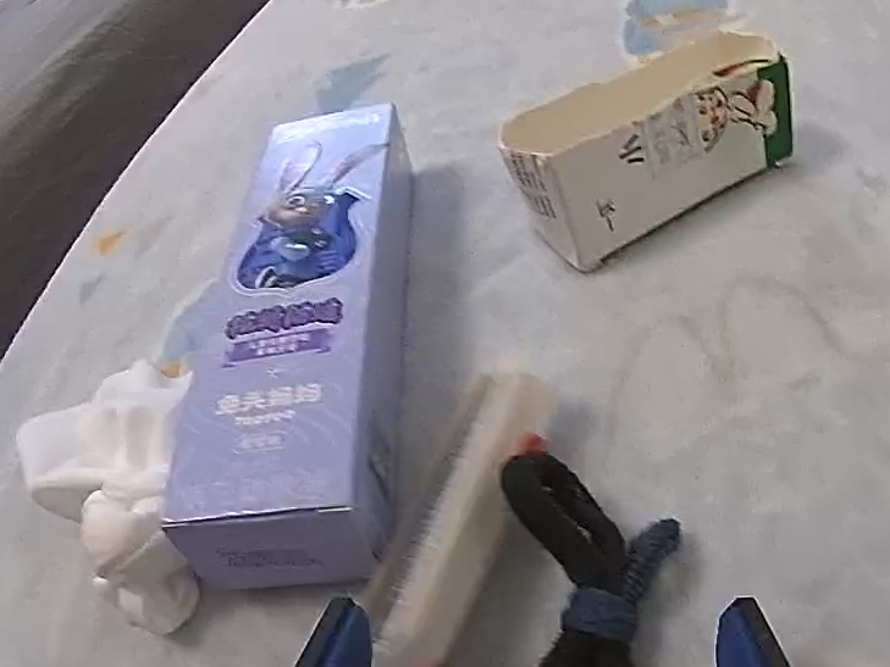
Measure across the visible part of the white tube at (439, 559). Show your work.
Real size ~ 1.8 cm
Edges: (403, 544), (485, 579)
Size in the image = sqrt((485 - 403)**2 + (579 - 544)**2) = 89 px
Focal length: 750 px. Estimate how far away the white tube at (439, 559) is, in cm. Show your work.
Depth = focal length * real size / size in the image = 750 * 1.8 / 89 = 15.2 cm
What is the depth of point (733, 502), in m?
0.156
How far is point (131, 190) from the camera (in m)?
0.301
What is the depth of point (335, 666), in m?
0.098
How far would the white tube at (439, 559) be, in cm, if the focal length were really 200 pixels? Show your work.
Depth = focal length * real size / size in the image = 200 * 1.8 / 89 = 4.0 cm
